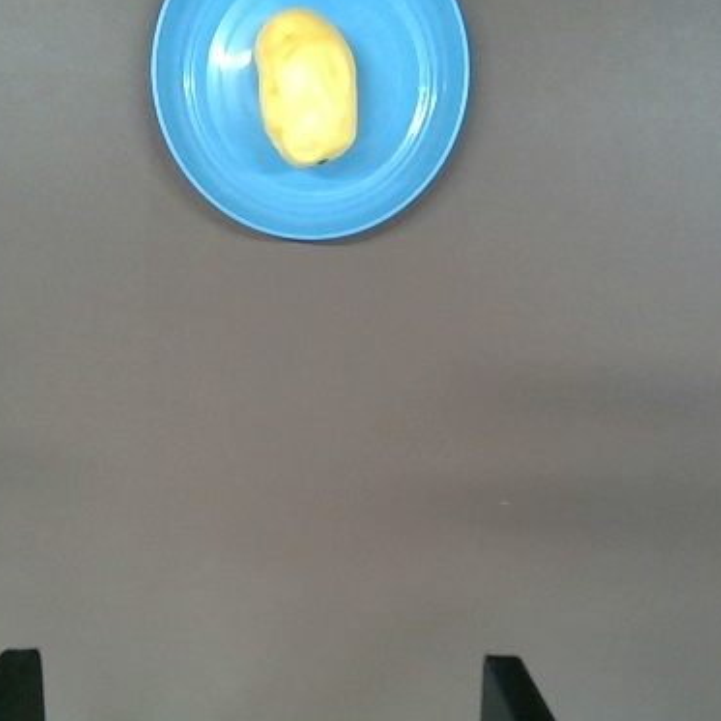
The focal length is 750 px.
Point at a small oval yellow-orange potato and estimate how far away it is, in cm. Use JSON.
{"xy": [304, 87], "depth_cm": 44.1}
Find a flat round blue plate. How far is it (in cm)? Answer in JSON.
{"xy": [201, 128], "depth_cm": 48.8}
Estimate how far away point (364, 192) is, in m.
0.49
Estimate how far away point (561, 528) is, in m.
0.57
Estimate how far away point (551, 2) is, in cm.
47.5
